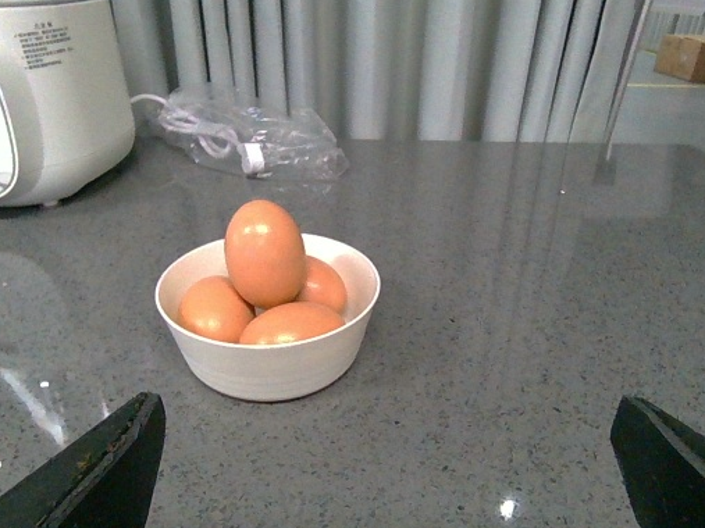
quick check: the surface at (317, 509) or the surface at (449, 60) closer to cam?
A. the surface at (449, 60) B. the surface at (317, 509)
B
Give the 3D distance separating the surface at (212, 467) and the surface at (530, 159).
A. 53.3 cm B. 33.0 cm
A
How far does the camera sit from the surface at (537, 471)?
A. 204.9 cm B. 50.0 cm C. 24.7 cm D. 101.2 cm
C
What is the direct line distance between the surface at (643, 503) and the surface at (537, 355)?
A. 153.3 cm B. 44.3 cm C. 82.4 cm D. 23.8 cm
D
